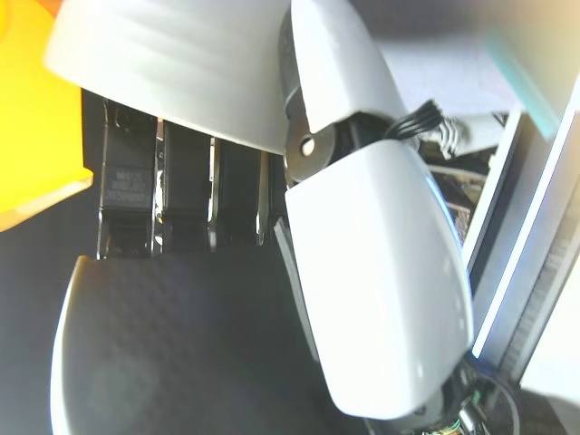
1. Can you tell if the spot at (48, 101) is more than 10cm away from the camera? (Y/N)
Y.
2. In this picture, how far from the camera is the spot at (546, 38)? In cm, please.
11.8cm.
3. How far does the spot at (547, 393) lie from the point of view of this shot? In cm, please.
36.4cm.
